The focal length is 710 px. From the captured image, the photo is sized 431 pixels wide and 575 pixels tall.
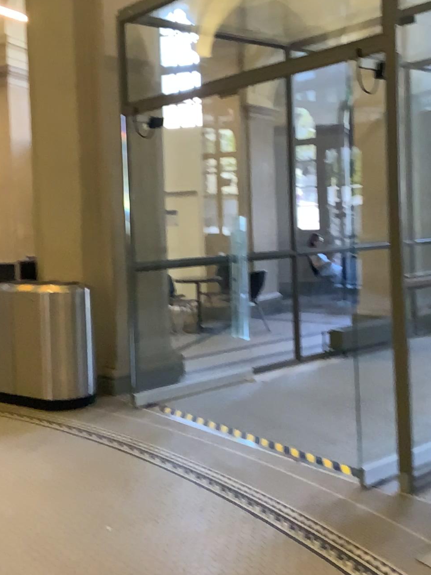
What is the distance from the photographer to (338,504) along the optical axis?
3.92 m

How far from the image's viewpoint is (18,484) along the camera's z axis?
4334 millimetres

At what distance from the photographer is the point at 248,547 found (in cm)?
345

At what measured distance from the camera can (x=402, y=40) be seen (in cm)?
369

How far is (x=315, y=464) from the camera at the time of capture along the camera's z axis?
14.9 ft

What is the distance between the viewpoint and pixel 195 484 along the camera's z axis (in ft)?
14.1

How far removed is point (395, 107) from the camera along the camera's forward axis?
372 centimetres

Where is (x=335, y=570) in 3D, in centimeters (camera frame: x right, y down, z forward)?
(52, 122, 319)

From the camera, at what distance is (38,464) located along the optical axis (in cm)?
466

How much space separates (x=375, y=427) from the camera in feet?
16.6

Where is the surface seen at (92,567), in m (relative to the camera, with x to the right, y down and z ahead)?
(-0.55, 1.25, 3.31)
